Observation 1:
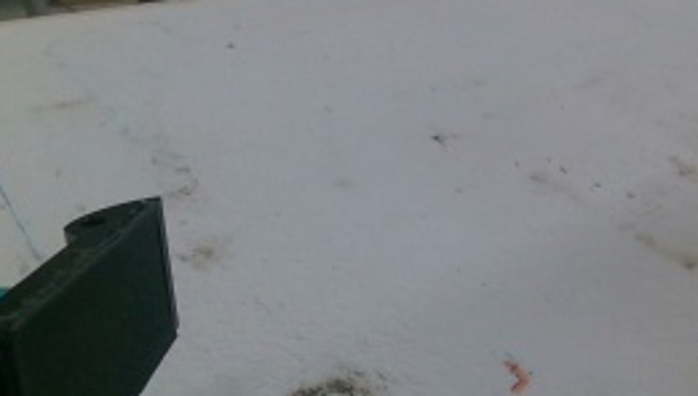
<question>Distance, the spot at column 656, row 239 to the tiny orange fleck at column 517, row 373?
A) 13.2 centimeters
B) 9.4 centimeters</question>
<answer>B)</answer>
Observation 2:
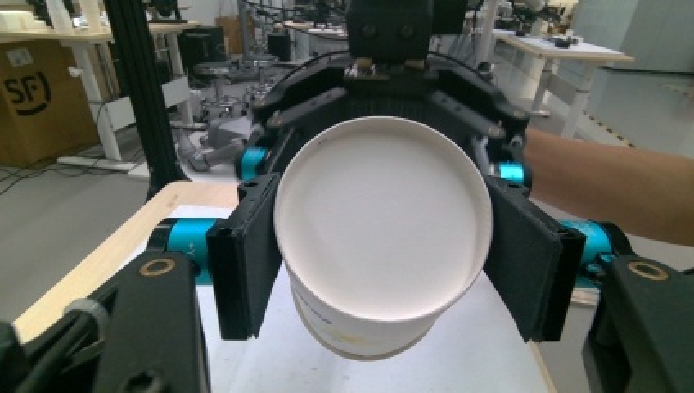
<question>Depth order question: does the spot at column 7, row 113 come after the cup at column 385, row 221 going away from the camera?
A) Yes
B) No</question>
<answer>A)</answer>
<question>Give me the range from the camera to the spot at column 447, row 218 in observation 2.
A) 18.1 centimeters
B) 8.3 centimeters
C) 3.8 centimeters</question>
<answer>B)</answer>
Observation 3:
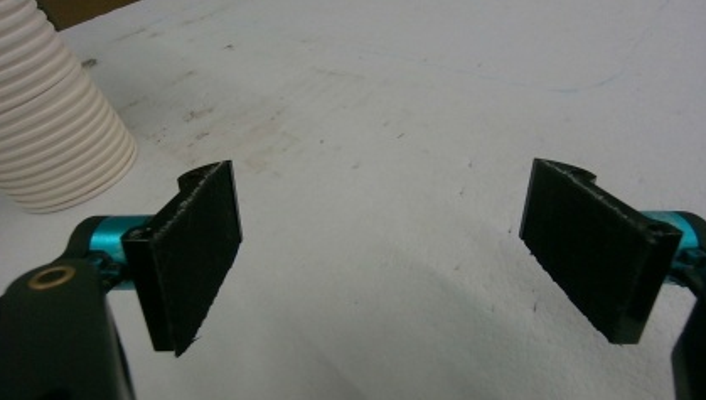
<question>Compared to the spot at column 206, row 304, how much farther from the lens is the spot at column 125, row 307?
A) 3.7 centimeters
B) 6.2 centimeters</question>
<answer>B)</answer>
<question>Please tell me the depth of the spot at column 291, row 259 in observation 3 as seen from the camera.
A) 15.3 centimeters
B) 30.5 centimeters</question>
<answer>A)</answer>
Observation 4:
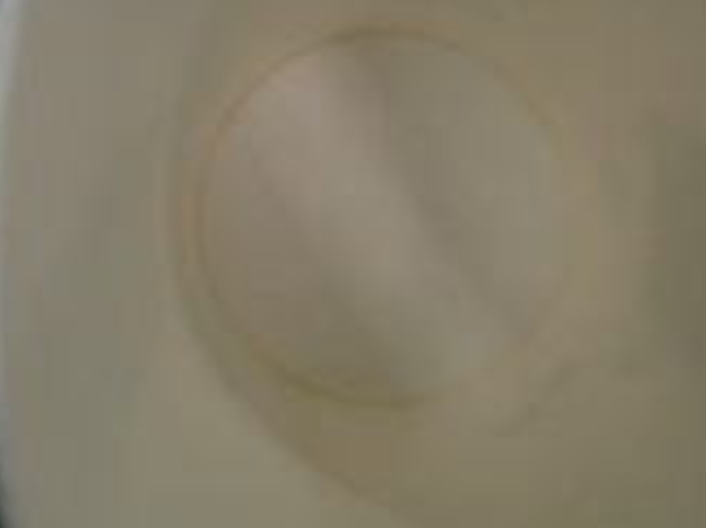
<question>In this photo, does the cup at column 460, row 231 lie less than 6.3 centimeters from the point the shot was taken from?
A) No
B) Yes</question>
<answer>A)</answer>
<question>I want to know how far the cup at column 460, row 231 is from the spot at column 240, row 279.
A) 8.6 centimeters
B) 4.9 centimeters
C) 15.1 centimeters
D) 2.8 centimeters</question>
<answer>D)</answer>
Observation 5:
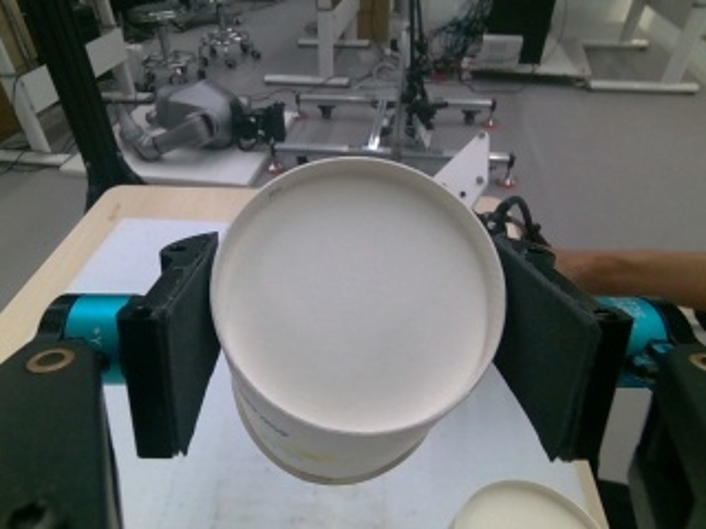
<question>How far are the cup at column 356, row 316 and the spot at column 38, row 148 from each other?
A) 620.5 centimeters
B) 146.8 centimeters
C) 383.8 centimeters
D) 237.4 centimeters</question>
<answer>D)</answer>
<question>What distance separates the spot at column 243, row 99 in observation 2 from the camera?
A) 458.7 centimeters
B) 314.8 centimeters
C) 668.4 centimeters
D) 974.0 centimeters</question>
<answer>B)</answer>
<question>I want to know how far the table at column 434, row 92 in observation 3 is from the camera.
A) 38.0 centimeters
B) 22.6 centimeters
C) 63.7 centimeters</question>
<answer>B)</answer>
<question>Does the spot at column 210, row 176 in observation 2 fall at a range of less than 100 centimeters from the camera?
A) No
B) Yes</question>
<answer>A)</answer>
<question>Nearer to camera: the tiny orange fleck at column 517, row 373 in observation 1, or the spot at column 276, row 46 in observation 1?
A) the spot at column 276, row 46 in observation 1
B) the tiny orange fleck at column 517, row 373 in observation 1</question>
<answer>B)</answer>
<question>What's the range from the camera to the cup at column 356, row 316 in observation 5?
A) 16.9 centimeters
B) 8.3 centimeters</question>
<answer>B)</answer>
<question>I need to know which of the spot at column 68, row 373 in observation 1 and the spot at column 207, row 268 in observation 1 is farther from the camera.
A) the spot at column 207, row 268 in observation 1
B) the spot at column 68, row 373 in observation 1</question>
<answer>A)</answer>
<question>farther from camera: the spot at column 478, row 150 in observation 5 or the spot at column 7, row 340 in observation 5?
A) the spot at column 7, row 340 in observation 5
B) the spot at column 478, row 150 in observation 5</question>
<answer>A)</answer>
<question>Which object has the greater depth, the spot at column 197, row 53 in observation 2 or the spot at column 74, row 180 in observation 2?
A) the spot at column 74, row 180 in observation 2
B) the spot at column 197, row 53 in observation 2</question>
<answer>B)</answer>
